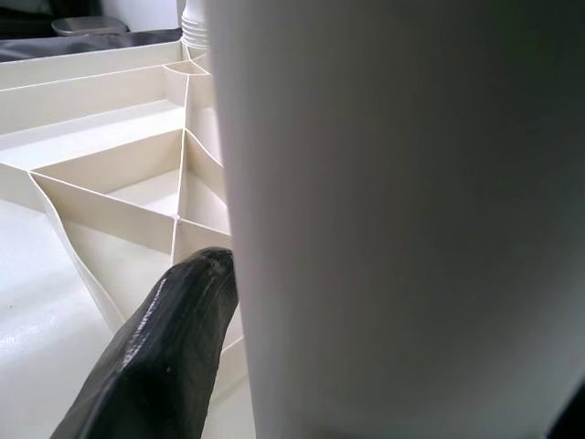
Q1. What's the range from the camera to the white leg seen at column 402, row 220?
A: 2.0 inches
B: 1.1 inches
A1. A

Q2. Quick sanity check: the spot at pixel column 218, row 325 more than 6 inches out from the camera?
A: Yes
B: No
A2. B

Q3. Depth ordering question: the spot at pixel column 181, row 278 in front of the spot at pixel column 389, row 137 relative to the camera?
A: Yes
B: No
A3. B

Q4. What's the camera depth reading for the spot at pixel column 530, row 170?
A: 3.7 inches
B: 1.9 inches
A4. B

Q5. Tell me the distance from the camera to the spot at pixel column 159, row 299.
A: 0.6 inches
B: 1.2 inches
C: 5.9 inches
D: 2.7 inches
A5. D

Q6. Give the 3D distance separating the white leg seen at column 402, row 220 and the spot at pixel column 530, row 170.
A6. 0.7 inches

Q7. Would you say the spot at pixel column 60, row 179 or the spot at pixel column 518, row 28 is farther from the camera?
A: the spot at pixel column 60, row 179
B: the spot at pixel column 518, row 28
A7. A

